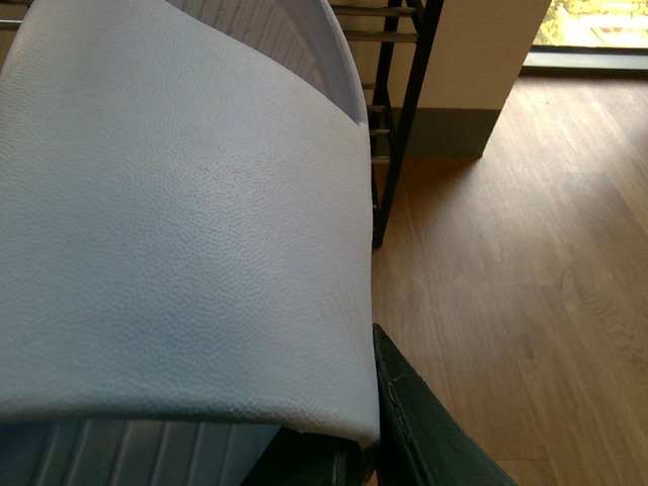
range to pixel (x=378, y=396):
7.2 centimeters
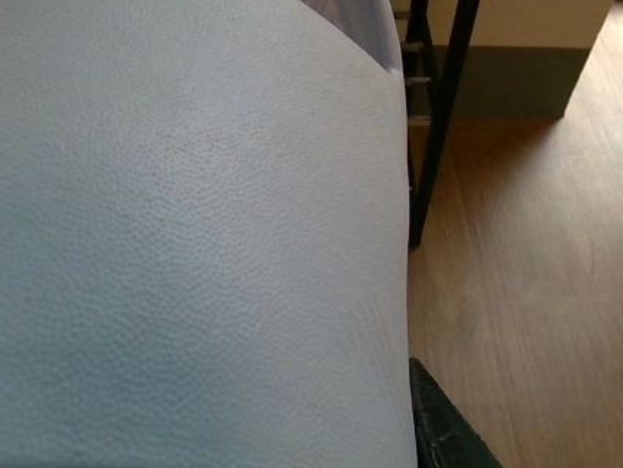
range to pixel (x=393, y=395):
7.1 centimeters
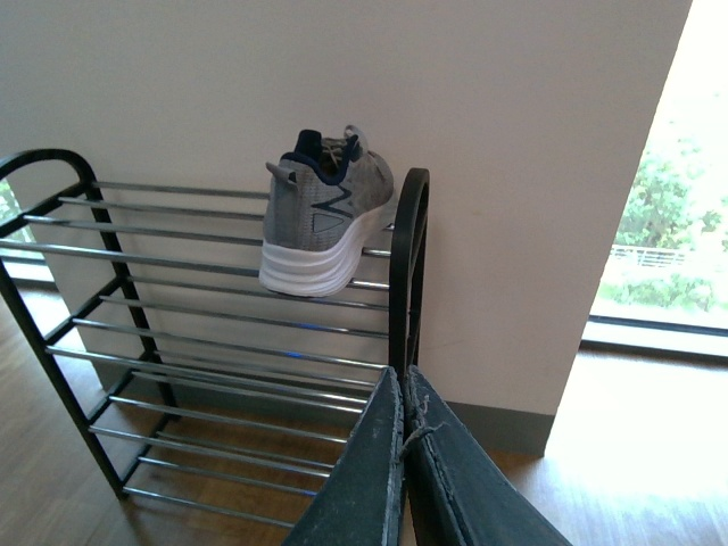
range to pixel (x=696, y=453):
85.4 centimeters
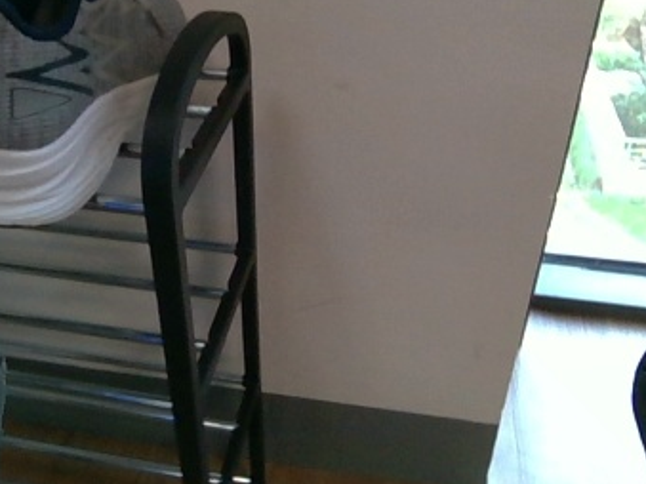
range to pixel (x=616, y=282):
122.7 centimeters
